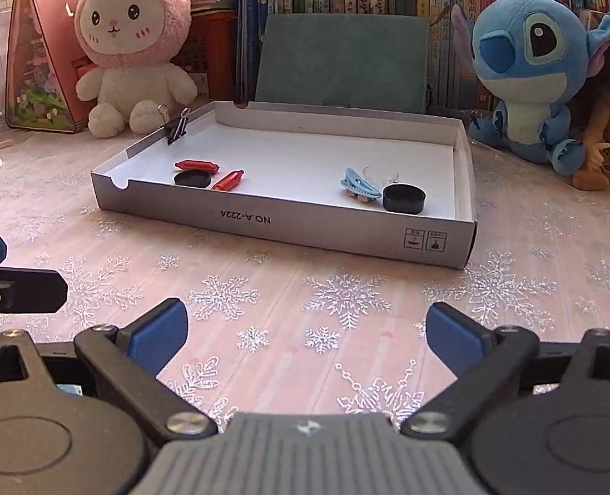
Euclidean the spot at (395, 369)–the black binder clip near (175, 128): 33.5 cm
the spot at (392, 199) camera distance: 31.0 cm
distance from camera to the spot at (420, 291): 24.3 cm
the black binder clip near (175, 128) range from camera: 41.0 cm
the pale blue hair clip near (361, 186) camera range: 32.6 cm
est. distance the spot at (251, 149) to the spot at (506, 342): 37.9 cm
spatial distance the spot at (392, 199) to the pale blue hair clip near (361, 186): 3.0 cm
